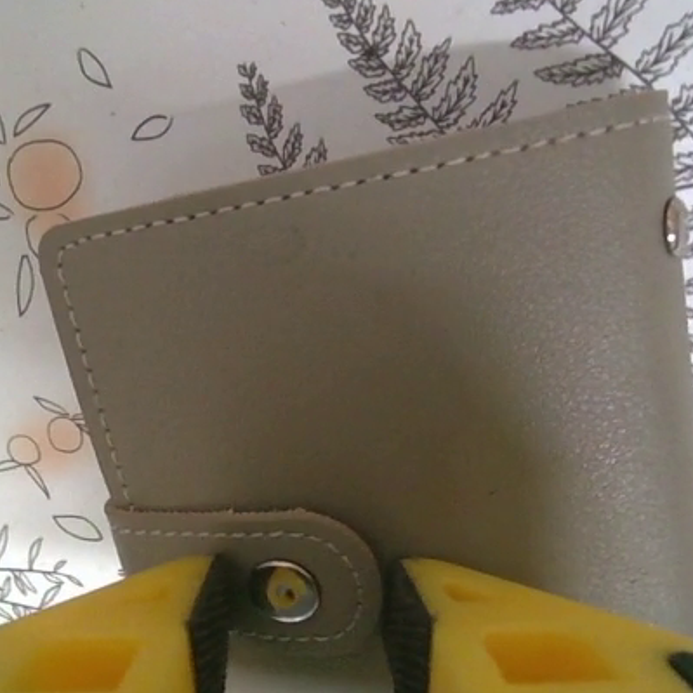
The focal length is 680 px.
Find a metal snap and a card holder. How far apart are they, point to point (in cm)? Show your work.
Metal snap: pixel (282, 589), depth ≈ 8.9 cm
Card holder: pixel (351, 365), depth ≈ 8.3 cm
Gap across the image ≈ 3.1 cm
Depth gap = 8.9 - 8.3 = 0.6 cm
Straight-line distance = √(gap across the image² + depth gap²) = √(3.1² + 0.6²) = 3.2 cm
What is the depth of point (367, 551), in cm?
8.5
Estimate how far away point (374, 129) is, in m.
0.094
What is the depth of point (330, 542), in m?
0.086
